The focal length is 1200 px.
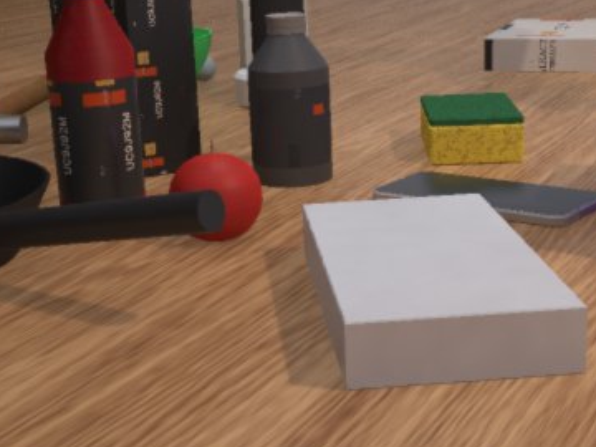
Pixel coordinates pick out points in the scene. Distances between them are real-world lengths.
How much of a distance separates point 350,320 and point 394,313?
0.021m

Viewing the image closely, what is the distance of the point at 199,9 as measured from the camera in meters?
2.346

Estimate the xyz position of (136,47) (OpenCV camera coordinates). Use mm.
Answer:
(-126, -137, 938)

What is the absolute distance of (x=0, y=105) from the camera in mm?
1202

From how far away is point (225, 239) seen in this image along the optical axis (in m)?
0.770

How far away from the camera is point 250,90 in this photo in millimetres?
912

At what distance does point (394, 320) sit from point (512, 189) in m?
0.337

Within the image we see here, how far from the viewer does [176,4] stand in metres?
0.947

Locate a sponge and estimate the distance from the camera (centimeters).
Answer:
(471,129), 95.1 centimeters

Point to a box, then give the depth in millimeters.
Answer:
(563, 45), 1382 millimeters

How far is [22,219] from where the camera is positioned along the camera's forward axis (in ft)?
2.199

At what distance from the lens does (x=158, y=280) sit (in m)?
0.707

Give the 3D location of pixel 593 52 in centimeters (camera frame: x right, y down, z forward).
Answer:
(33.4, -19.4, 137.2)

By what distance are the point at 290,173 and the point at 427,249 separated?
29.2 cm

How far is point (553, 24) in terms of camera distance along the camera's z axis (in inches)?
59.51

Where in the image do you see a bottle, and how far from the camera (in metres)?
(290, 106), 0.897 metres

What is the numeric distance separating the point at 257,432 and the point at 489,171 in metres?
0.483
